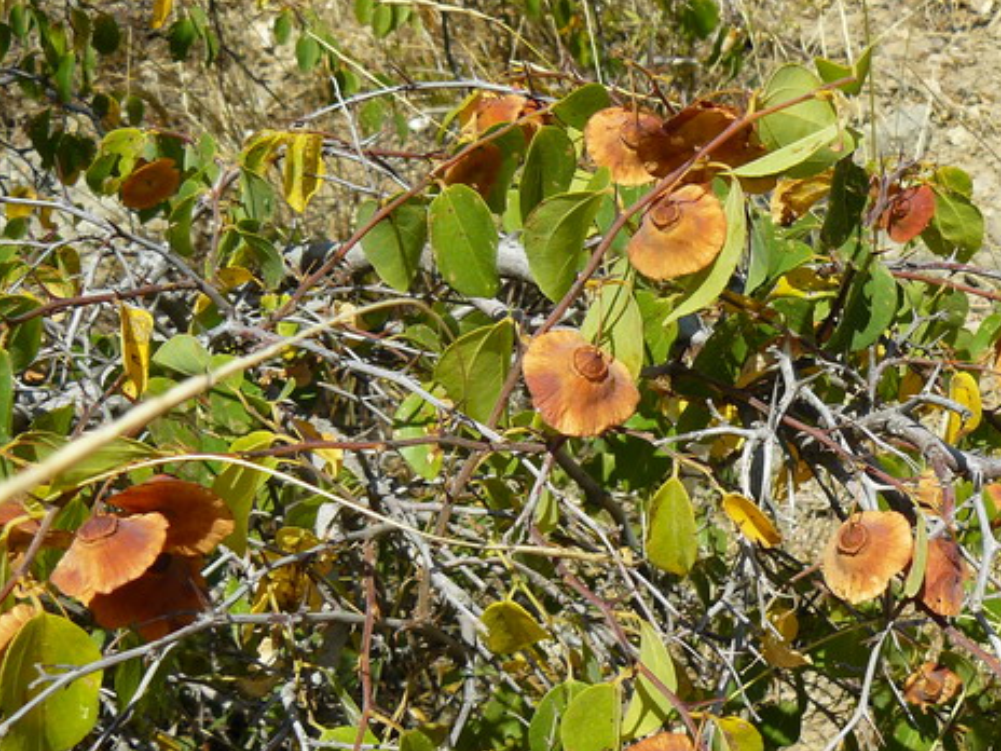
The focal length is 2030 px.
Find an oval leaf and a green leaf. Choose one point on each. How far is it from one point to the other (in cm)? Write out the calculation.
Oval leaf: pixel (464, 240), depth ≈ 48.4 cm
Green leaf: pixel (26, 685), depth ≈ 40.6 cm
Offset across the image ≈ 12.5 cm
Depth offset = 48.4 - 40.6 = 7.8 cm
Total distance = √(offset across the image² + depth offset²) = √(12.5² + 7.8²) = 14.7 cm
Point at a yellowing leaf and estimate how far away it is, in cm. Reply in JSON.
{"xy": [134, 350], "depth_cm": 46.7}
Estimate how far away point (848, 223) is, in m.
0.502
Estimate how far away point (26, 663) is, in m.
0.405
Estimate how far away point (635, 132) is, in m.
0.479
